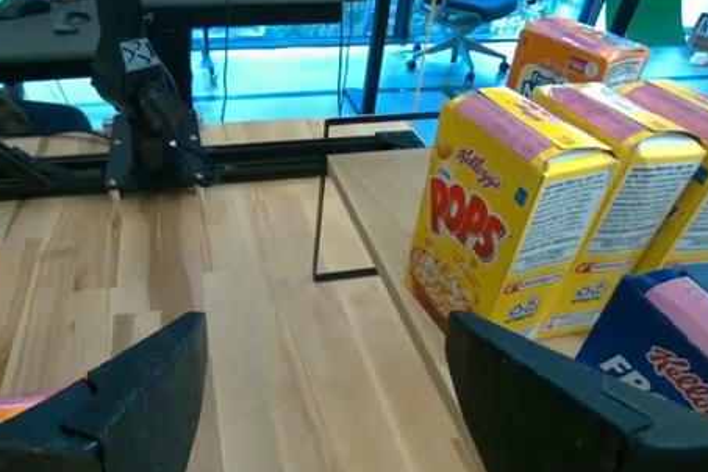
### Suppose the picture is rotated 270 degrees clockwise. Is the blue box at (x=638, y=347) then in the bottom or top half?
top

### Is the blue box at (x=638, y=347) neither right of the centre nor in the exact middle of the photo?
no

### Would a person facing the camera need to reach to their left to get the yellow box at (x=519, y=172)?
yes

